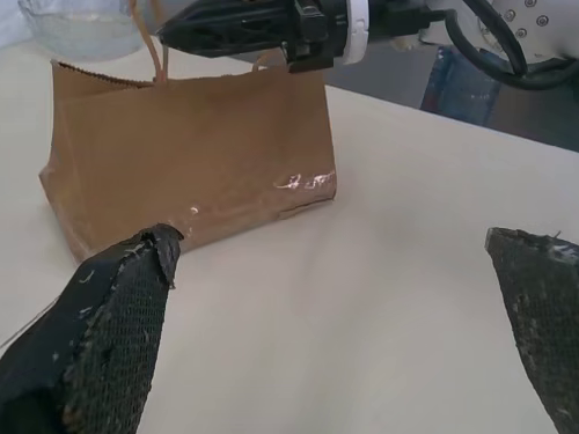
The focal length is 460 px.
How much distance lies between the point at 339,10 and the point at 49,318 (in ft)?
0.705

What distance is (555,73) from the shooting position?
0.231 m

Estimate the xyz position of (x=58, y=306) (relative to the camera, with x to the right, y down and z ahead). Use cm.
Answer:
(-3.4, 1.3, 6.7)

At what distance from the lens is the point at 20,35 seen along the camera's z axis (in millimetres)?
621

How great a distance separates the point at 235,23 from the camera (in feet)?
0.787

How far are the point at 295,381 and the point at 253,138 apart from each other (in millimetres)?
171

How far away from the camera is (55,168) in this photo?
0.991 ft

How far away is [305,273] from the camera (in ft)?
1.094

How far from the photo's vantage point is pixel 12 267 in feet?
1.017

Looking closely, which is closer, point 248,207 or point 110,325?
point 110,325

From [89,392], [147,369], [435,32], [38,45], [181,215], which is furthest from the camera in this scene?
[38,45]

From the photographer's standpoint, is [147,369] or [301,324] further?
[301,324]

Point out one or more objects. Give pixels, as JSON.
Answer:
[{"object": "glass bowl", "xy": [70, 10]}]

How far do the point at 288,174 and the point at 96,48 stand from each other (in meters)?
0.395

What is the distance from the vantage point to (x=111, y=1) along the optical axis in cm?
68.9

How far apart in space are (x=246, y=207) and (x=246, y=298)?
0.246ft

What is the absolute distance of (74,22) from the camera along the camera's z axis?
574 millimetres

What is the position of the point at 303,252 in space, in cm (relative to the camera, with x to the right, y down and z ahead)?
(1.1, 2.7, 35.0)
